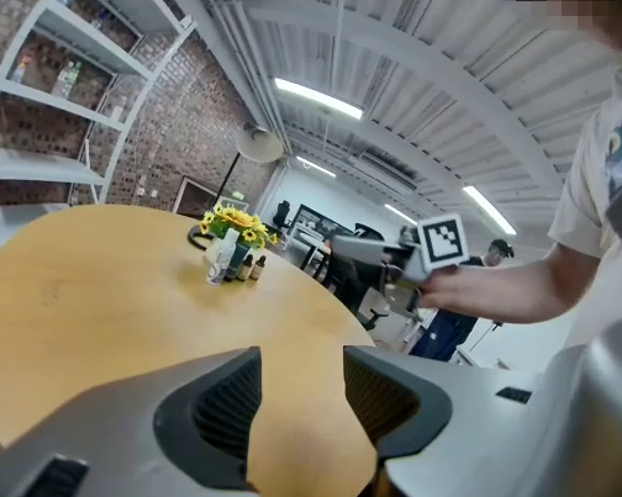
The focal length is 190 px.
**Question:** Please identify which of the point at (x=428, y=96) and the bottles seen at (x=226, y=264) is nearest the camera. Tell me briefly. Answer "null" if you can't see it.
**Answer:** The bottles seen at (x=226, y=264), it seems.

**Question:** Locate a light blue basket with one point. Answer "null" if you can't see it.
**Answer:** null

